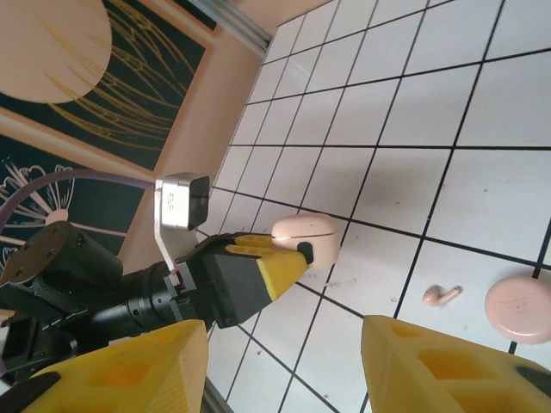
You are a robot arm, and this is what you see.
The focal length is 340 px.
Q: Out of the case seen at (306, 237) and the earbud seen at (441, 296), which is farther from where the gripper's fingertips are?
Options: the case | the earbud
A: the earbud
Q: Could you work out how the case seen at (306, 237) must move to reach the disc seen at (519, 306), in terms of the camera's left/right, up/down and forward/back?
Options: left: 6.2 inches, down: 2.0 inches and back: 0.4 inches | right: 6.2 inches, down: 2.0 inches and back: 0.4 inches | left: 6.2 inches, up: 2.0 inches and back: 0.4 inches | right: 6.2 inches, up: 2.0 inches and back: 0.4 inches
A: right: 6.2 inches, down: 2.0 inches and back: 0.4 inches
